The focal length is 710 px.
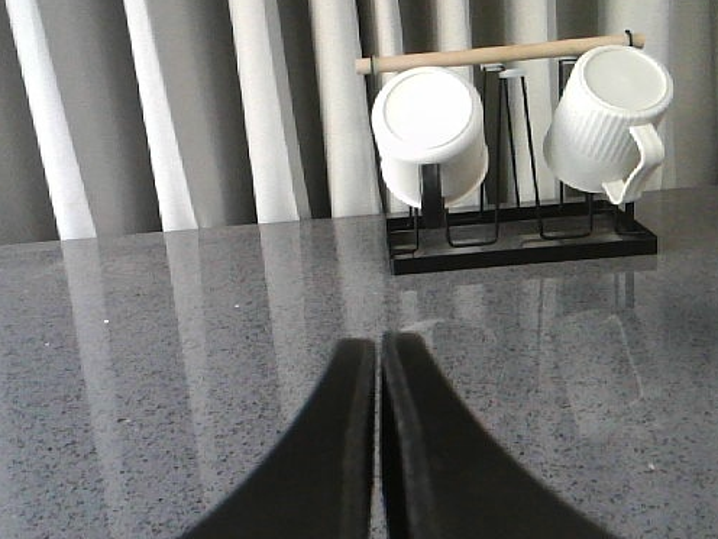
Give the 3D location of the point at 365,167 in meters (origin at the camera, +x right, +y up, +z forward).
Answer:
(0.007, 0.111, 0.763)

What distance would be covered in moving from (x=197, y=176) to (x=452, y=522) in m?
0.740

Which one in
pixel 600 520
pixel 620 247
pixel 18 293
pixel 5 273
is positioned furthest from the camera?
pixel 5 273

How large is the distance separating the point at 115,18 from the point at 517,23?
1.398ft

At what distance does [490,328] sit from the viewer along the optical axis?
0.485 metres

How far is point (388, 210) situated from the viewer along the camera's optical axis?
77.7 cm

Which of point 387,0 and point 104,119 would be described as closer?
point 387,0

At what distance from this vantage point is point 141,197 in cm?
81.6

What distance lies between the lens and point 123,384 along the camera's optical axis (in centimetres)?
46.5

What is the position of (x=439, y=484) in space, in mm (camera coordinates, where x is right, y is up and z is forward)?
(8, -22, 74)

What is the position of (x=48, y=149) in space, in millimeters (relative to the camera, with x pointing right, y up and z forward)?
(-332, 129, 773)

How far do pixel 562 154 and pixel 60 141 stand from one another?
52.3cm

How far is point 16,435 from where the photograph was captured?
1.389 ft

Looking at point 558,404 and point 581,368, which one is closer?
point 558,404

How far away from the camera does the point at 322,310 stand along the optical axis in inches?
21.36

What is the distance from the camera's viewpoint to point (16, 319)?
0.595 metres

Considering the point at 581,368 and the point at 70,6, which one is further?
the point at 70,6

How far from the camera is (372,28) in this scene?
2.329 ft

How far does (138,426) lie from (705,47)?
66.6cm

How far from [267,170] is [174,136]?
102mm

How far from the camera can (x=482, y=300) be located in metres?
0.530

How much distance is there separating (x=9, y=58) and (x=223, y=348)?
479 millimetres

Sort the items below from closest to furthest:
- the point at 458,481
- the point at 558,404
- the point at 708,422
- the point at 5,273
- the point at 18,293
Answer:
1. the point at 458,481
2. the point at 708,422
3. the point at 558,404
4. the point at 18,293
5. the point at 5,273
